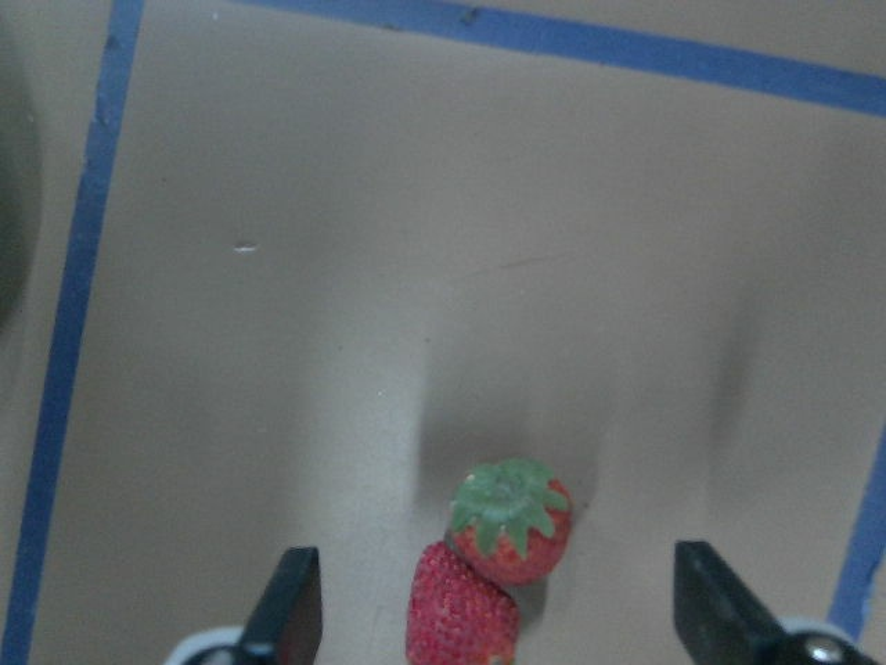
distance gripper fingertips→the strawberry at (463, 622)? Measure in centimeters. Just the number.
1.5
